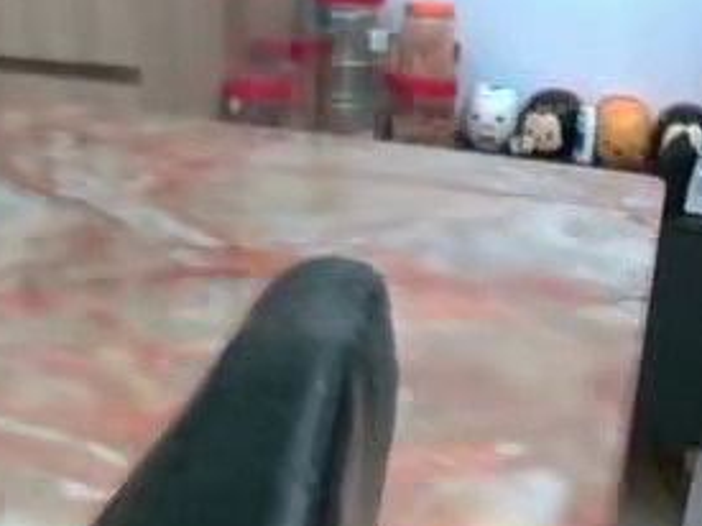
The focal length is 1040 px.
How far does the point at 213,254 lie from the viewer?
623 millimetres

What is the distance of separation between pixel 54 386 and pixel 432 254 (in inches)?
10.72

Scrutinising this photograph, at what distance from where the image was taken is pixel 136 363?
469 millimetres

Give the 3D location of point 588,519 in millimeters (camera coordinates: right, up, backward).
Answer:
(84, -91, -356)

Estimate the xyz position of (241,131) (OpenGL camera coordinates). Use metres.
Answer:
(-0.100, 0.119, -0.981)

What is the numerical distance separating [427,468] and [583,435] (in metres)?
0.075

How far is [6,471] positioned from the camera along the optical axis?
1.237 ft

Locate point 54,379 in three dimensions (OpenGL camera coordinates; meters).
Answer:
(-0.127, -0.051, -0.452)

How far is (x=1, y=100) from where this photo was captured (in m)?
1.067

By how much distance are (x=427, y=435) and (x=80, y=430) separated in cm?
13.6

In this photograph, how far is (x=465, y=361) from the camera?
1.597 feet

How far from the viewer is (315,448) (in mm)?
65

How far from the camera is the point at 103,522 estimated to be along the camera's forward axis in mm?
65

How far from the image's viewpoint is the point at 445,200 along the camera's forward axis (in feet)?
2.557

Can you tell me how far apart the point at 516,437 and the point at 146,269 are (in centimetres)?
26.3

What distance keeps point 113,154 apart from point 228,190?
0.469ft

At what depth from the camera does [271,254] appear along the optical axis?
2.061ft
